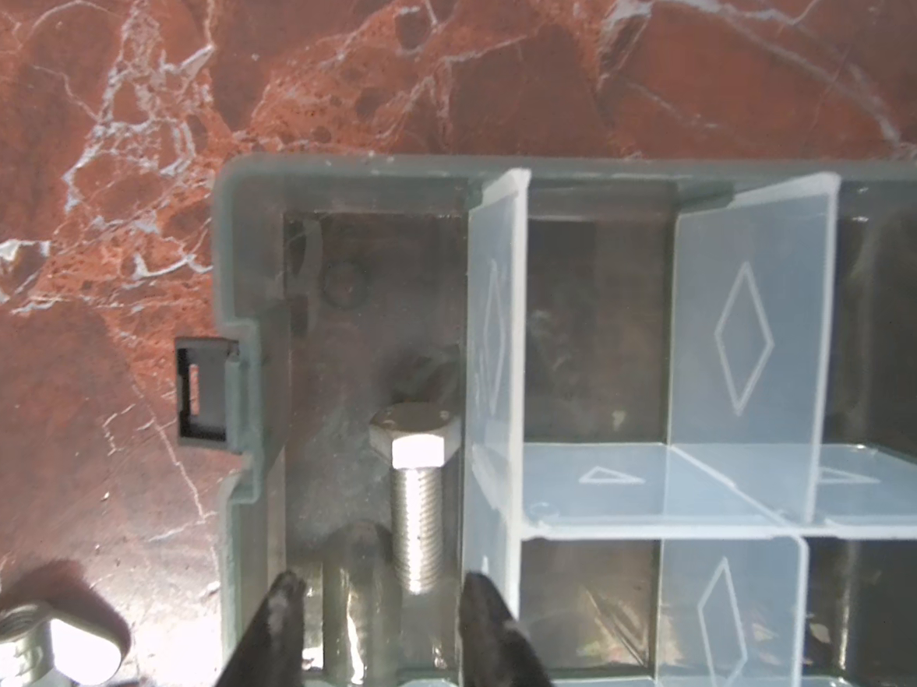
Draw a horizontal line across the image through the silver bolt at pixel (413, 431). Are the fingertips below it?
Yes.

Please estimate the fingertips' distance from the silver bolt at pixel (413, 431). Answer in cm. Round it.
5 cm, roughly.

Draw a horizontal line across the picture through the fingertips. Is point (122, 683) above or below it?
In the picture, point (122, 683) is below the fingertips.

